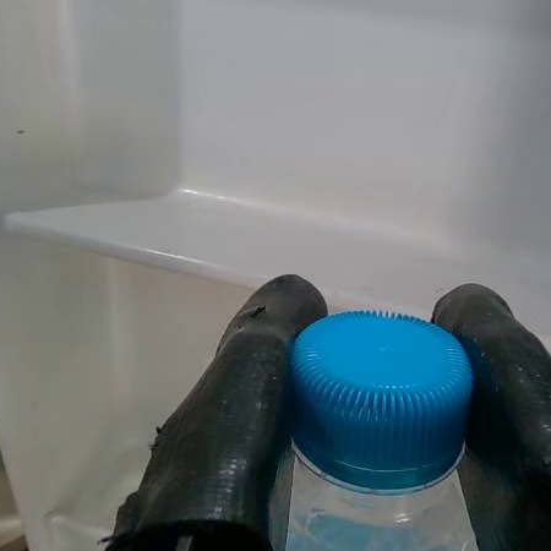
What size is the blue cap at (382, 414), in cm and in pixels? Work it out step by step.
Actual size ~ 2.8 cm
Edge pixels: (382, 314), (382, 489)
Apparent size = 489 - 314 = 175 px
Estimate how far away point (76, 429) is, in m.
0.341
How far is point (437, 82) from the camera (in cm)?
21.3
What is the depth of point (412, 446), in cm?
6.9
